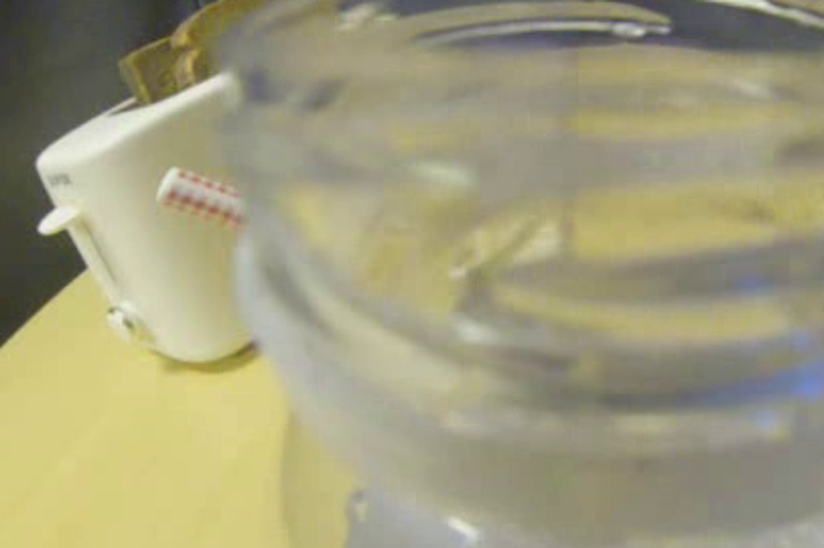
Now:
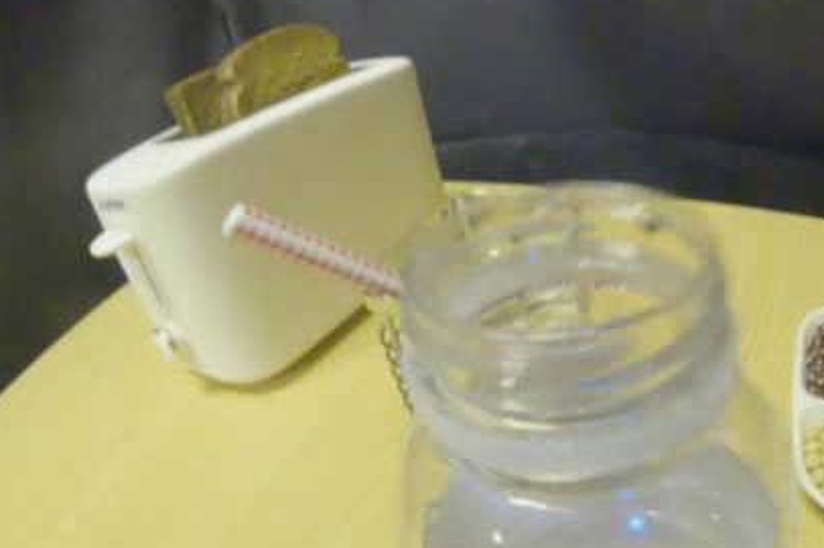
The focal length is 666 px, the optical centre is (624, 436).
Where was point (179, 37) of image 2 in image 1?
[149, 16]
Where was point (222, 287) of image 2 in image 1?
[175, 262]
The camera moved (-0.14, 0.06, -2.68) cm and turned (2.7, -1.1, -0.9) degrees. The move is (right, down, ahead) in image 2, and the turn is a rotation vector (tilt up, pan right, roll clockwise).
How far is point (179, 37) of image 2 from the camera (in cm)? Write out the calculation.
Same point in image 1: (149, 16)
Lens distortion: too large to triangulate
Depth by eye ≈ 54.7 cm
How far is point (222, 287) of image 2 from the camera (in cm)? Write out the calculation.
Same point in image 1: (175, 262)
Lens distortion: too large to triangulate
Depth by eye ≈ 32.1 cm
